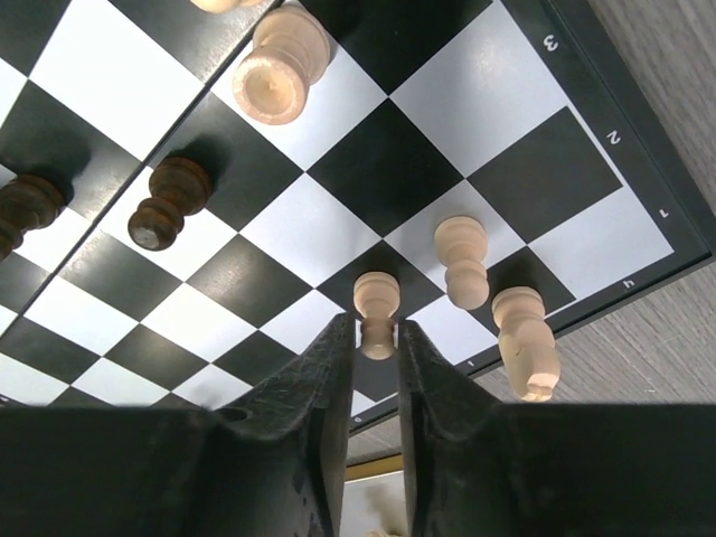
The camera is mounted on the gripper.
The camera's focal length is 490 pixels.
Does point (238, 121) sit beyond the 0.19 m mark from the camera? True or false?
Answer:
false
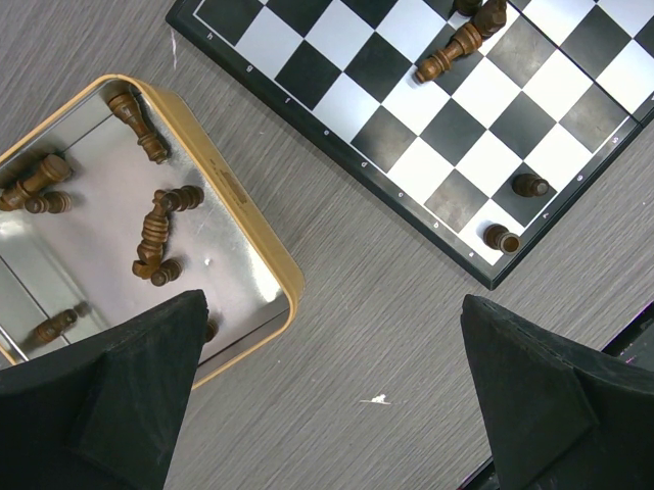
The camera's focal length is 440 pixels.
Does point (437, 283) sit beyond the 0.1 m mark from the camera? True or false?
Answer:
true
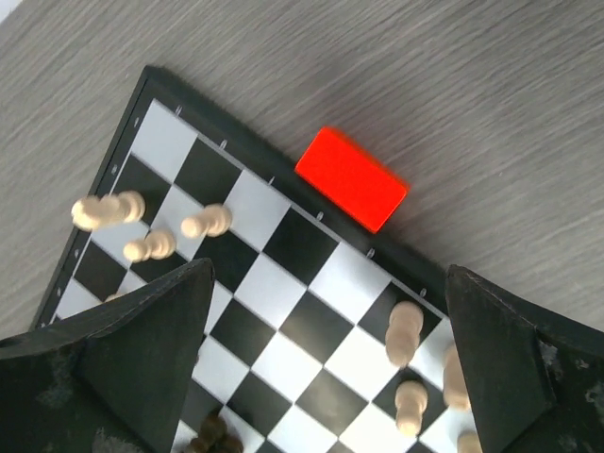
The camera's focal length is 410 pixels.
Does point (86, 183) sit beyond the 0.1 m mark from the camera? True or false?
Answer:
true
